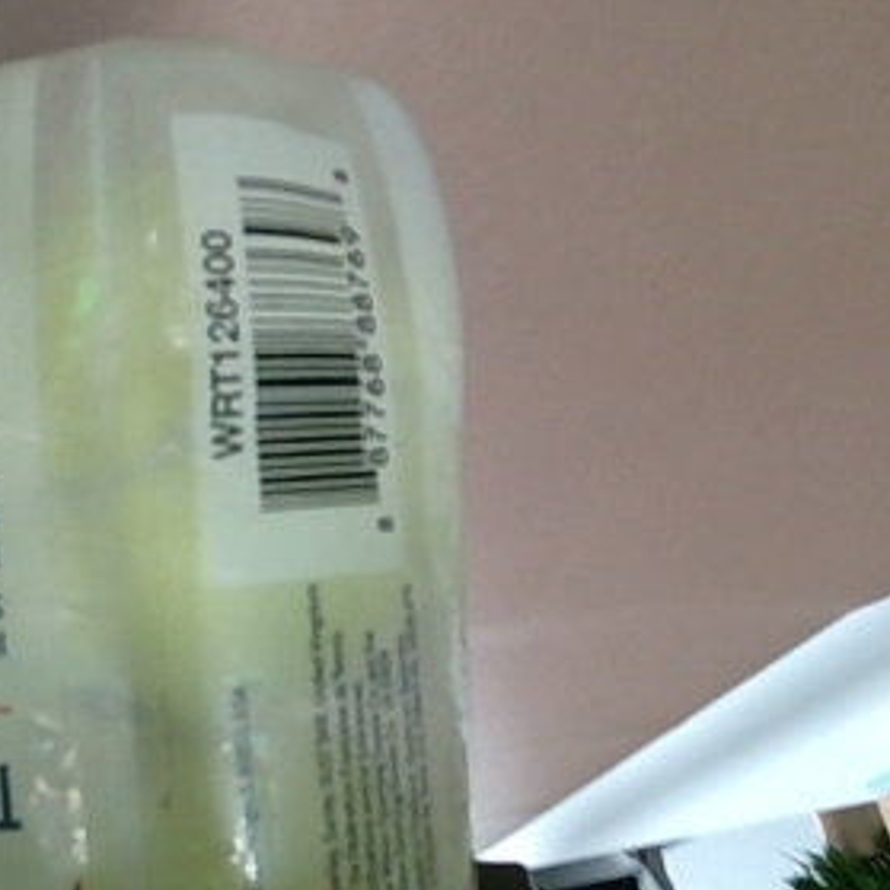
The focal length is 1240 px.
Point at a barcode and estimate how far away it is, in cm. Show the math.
Location: (307, 266)
Endpoints: (304, 185), (326, 506)
Size in pixels = √((326 - 304)² + (506 - 185)²) = 322 px
Real size ≈ 3.1 cm
Depth = focal length × real size / size in pixels = 1240 × 3.1 / 322 = 11.9 cm
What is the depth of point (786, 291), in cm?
32.8
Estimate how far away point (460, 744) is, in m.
0.136
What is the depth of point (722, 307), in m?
0.329
